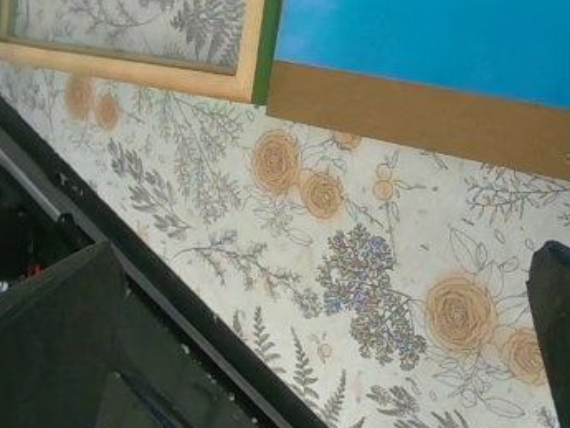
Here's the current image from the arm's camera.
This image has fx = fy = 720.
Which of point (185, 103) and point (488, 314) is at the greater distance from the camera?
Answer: Point (185, 103).
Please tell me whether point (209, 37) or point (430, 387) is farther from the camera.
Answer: Point (209, 37).
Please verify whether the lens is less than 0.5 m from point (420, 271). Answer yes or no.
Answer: Yes.
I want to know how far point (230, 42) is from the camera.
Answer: 0.459 m.
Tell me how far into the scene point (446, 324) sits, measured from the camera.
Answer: 0.370 m.
